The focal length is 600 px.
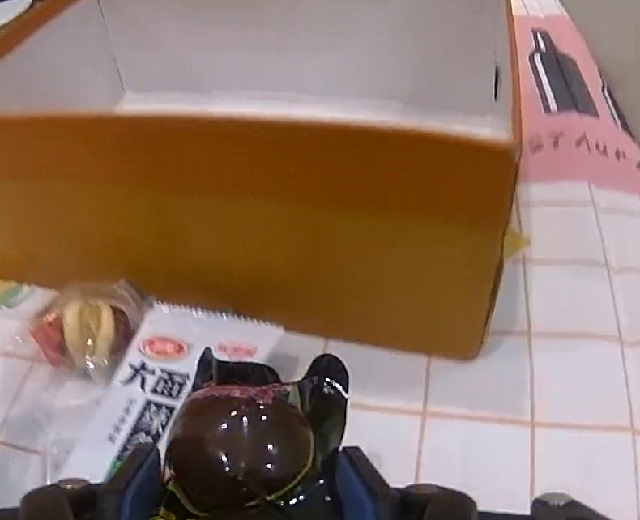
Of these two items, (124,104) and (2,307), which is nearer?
(2,307)

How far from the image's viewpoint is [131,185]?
241mm

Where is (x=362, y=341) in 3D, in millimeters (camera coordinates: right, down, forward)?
(20, 37, 276)

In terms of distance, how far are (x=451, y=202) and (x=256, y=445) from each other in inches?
4.60

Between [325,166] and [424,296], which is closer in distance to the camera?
[325,166]

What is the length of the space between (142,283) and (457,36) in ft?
0.82

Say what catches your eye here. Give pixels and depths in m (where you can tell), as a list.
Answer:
- small clear-wrapped round snack [89, 330]
- orange box [227, 200]: 0.234 m
- white strip-snack packet [162, 386]: 0.228 m

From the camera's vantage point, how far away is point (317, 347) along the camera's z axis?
0.911 ft

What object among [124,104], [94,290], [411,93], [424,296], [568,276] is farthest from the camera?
[124,104]

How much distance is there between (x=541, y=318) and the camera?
0.928 feet

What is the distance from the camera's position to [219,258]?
26.0 cm

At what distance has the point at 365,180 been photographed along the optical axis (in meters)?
0.21

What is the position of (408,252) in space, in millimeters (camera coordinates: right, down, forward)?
(34, -3, 230)

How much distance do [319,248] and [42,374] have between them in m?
0.15

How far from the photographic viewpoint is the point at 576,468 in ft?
0.74

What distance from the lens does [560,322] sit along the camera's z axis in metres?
0.28

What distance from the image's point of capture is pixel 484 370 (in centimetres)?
26.4

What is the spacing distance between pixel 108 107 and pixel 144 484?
397 millimetres
